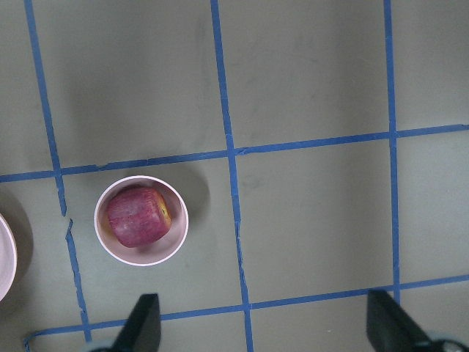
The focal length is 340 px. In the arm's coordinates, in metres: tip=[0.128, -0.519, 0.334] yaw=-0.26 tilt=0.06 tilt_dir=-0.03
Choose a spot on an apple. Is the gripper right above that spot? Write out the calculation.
Apple: at (139, 216)
Going straight down, the gripper lands at: (232, 196)
Offset right in the picture ≈ -0.120 m
Offset up in the picture ≈ -0.012 m
Picture right, in the arm's axes = (cos(yaw), sin(yaw)) = (cos(-0.26), sin(-0.26)) = (0.966, -0.257)
Picture up, in the arm's axes = (-sin(yaw), cos(yaw)) = (0.257, 0.966)
Move = offset right × picture right + offset up × picture up = -0.120 × (0.966, -0.257) + (-0.012) × (0.257, 0.966) = (-0.119, 0.019) m
Goal = tip + move = (0.128, -0.519) + (-0.119, 0.019) = (0.009, -0.500) m
Distance to move = √((-0.119)² + 0.019²) = 0.121 m
Lined up (within 0.02 m)? 0.121 ≥ 0.02, so no
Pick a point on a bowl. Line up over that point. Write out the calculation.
Bowl: at (157, 252)
Going straight down, the gripper lands at: (232, 196)
Offset right in the picture ≈ -0.105 m
Offset up in the picture ≈ -0.066 m
Picture right, in the arm's axes = (cos(yaw), sin(yaw)) = (cos(-0.26), sin(-0.26)) = (0.966, -0.257)
Picture up, in the arm's axes = (-sin(yaw), cos(yaw)) = (0.257, 0.966)
Move = offset right × picture right + offset up × picture up = -0.105 × (0.966, -0.257) + (-0.066) × (0.257, 0.966) = (-0.118, -0.037) m
Goal = tip + move = (0.128, -0.519) + (-0.118, -0.037) = (0.010, -0.556) m
Distance to move = √((-0.118)² + (-0.037)²) = 0.124 m
Lined up before moving (within 0.02 m)? 0.124 ≥ 0.02, so no
